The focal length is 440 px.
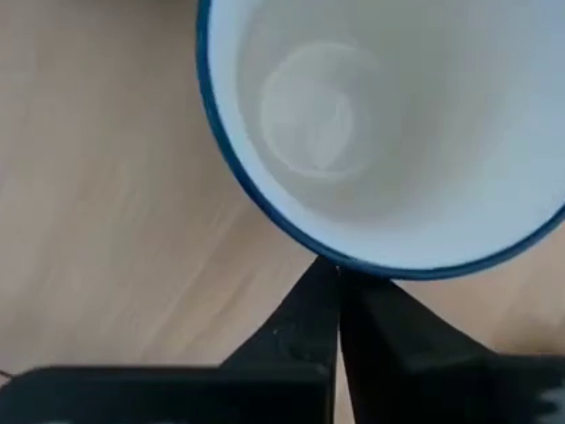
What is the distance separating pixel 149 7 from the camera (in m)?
0.17

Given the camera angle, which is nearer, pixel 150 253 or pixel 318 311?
pixel 318 311

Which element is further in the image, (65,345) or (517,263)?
(517,263)

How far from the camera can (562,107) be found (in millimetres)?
88

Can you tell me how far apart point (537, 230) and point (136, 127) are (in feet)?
0.49

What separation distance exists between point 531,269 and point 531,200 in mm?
313

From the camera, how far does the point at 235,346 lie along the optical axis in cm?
18.8

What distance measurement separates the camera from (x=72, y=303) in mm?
180

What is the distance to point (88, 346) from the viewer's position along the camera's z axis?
182mm

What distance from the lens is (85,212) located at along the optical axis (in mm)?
178

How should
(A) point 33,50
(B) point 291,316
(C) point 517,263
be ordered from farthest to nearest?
(C) point 517,263, (A) point 33,50, (B) point 291,316

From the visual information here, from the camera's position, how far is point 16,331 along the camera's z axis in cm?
17.9

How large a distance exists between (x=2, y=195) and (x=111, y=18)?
0.08 m

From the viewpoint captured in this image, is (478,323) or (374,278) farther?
(478,323)

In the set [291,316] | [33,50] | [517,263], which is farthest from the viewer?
[517,263]

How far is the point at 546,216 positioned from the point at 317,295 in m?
0.05

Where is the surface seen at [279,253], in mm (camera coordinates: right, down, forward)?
(-1, 18, 187)

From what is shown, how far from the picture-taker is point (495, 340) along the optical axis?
35.7 centimetres

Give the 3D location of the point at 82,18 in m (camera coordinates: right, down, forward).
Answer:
(-0.080, -0.077, 0.172)

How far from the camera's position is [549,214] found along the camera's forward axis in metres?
0.08

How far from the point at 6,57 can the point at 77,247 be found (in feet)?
0.26

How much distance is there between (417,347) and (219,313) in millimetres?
137

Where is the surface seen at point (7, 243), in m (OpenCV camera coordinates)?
(-0.111, 0.013, 0.175)
